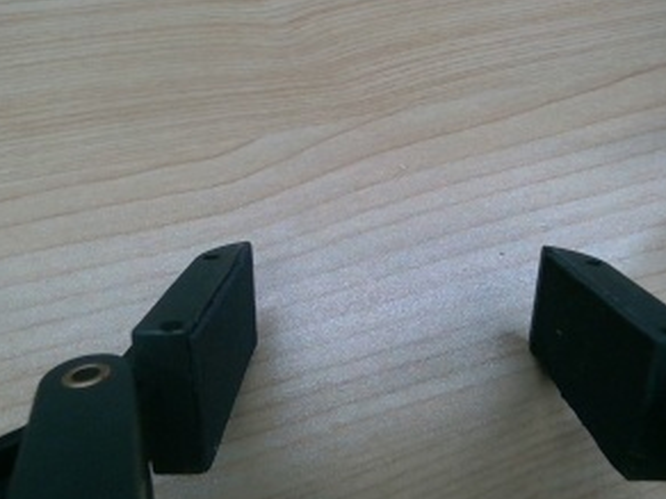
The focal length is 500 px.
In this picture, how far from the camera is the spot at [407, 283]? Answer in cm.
11.6 centimeters
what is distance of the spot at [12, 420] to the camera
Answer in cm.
10.2 centimeters
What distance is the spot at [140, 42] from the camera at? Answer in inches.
6.3 inches
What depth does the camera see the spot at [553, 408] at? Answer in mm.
101 millimeters
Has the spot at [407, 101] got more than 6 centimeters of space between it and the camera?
Yep
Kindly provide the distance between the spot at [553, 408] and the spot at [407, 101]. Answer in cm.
9.2 centimeters
